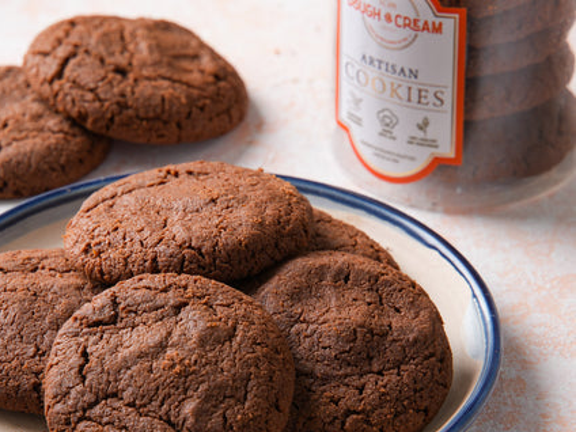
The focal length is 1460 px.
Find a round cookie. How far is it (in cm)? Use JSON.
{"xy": [166, 387], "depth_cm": 45.1}
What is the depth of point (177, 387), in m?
0.450
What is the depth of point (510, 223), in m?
0.598
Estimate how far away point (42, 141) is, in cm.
62.6
